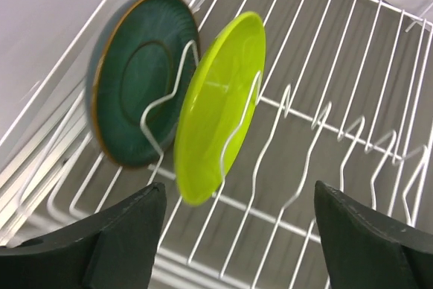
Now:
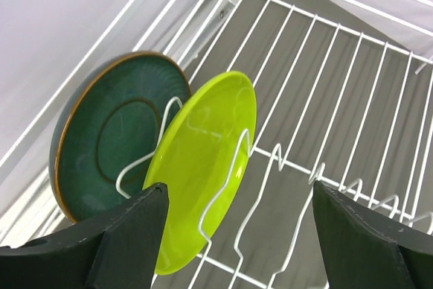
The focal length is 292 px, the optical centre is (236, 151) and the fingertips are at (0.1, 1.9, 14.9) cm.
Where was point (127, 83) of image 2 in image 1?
[147, 24]
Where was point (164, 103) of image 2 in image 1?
[178, 46]
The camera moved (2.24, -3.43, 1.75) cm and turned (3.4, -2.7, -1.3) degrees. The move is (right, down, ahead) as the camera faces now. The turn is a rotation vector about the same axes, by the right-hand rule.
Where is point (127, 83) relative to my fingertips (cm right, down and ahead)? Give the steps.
Match in image 1: (147, 24)
Lens distortion: small
Corrected for the turn = (147, 24) rotated by (-3.4, 2.7, 1.3) degrees = (166, 44)
Shift in x = 166 - 127 = 39 px
Pixels from centre = 166 - 236 = -70 px
Depth = (focal length * move right - pixels from centre * move ahead) / shift = (292 * 2.24 - (-70) * 1.75) / 39 = (654.08 - (-122.5)) / 39 = 776.58 / 39 = 19.9 cm
Right of the camera = (x - centre x) * depth / focal length = (127 - 236) * 19.9 / 292 = -7.4 cm
Down from the camera = (y - centre y) * depth / focal length = (83 - 151) * 19.9 / 292 = -4.6 cm
Offset = (right, down, depth) - fingertips = (-7.4, -4.6, 19.9) - (0.1, 1.9, 14.9) = (-7.5, -6.5, 5.0) cm
Between the fingers? no
